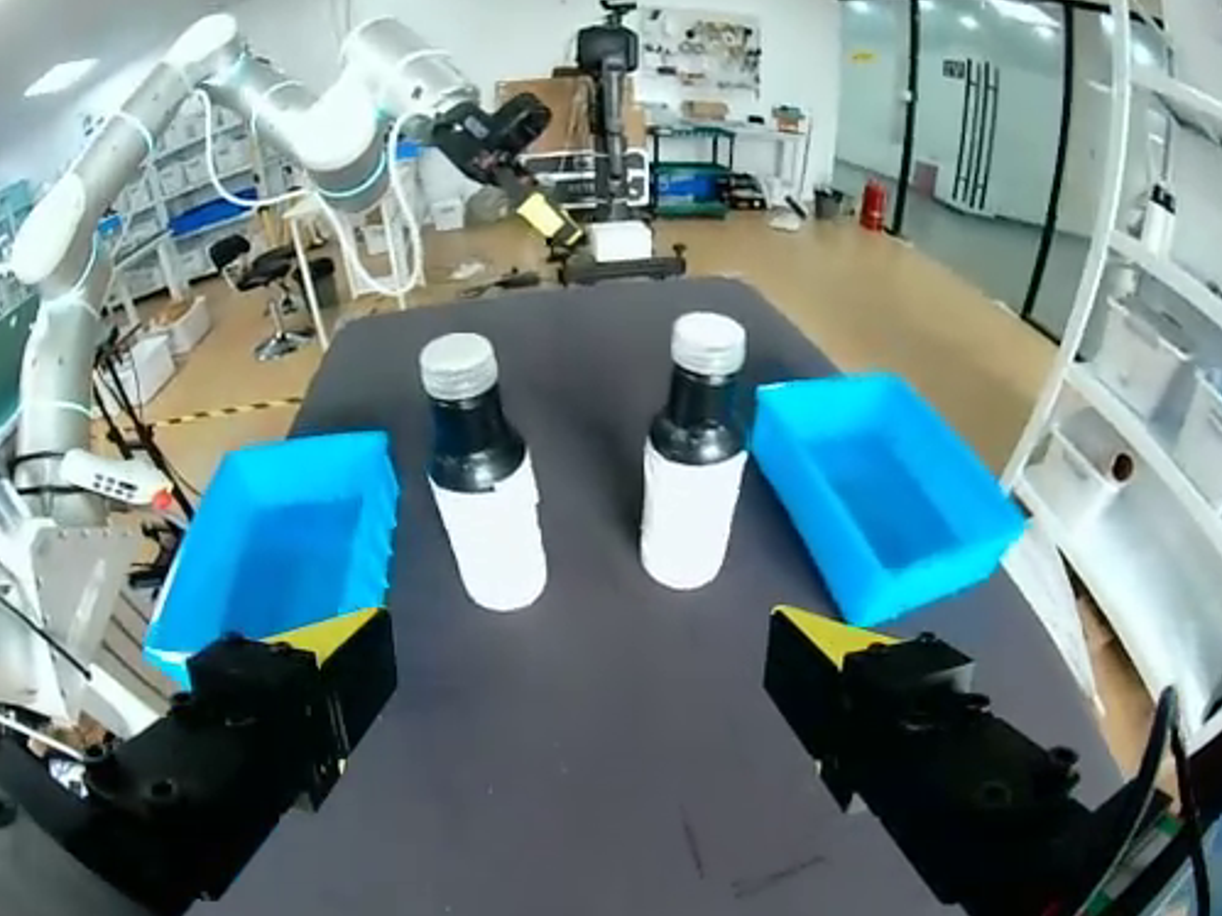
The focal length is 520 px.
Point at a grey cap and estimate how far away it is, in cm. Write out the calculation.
Position in the image: (461, 371)
Edges: (419, 367), (498, 367)
Apparent size = 498 - 419 = 79 px
Actual size ≈ 4.1 cm
Depth = focal length * actual size / apparent size = 520 * 4.1 / 79 = 27.0 cm
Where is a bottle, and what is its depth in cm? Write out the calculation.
Position in the image: (481, 473)
Edges: (431, 486), (527, 459)
Apparent size = sqrt((527 - 431)^2 + (486 - 459)^2) = 100 px
Actual size ≈ 5.9 cm
Depth = focal length * actual size / apparent size = 520 * 5.9 / 100 = 30.7 cm
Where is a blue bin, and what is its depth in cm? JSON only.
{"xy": [907, 522], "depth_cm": 40.9}
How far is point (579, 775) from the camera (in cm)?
26.5
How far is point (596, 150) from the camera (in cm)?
241.5
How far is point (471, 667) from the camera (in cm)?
32.4
